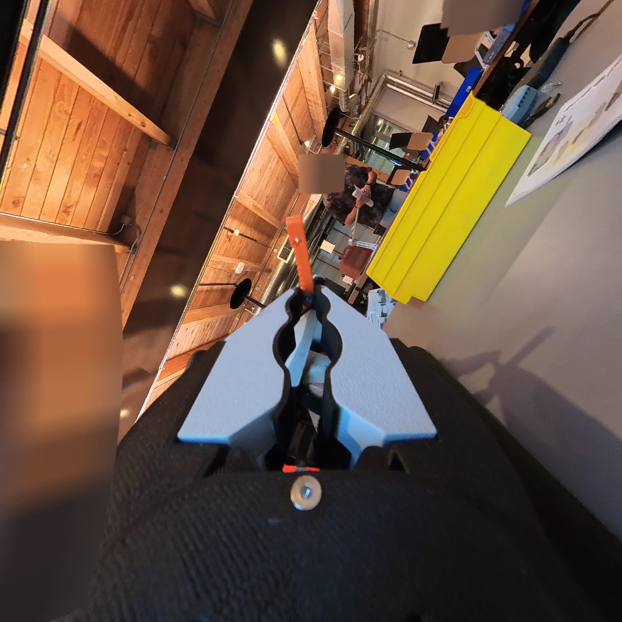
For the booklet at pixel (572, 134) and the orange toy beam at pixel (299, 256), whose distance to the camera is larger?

Of the booklet at pixel (572, 134) and the orange toy beam at pixel (299, 256), the one sitting further away is the booklet.

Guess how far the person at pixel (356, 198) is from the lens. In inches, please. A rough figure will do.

The person at pixel (356, 198) sits 91 in from the camera.

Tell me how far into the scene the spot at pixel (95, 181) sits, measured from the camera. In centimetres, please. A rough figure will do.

The estimated depth of the spot at pixel (95, 181) from the camera is 250 cm.

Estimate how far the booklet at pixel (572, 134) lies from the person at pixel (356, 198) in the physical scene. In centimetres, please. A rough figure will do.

The straight-line distance between the person at pixel (356, 198) and the booklet at pixel (572, 134) is 221 cm.

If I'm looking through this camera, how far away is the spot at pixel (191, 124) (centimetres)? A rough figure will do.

The spot at pixel (191, 124) is at a depth of 276 cm.

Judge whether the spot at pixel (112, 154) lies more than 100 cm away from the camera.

Yes.

